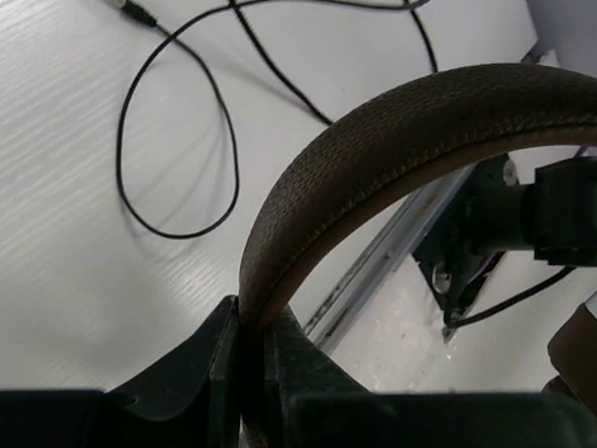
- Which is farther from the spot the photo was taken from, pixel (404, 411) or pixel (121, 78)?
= pixel (121, 78)
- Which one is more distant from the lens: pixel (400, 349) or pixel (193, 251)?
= pixel (400, 349)
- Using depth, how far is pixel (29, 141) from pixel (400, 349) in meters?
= 0.325
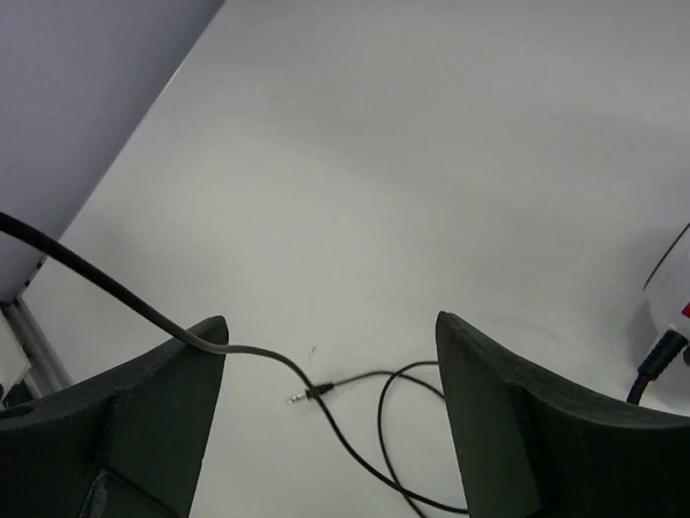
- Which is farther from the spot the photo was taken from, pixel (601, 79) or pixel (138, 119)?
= pixel (138, 119)
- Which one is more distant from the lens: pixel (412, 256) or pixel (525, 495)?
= pixel (412, 256)
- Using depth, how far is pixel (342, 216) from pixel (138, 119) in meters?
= 0.443
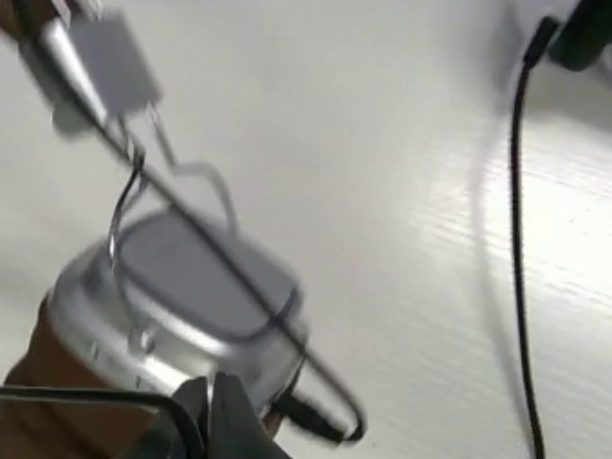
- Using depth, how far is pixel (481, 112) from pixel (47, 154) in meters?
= 0.248
